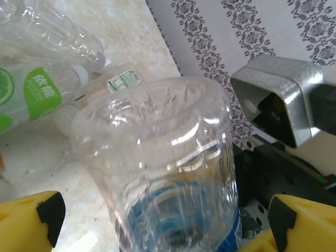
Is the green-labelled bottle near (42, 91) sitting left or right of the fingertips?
Looks like left.
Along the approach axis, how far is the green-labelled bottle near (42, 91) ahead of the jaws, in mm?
Roughly 141 mm ahead of the tips.
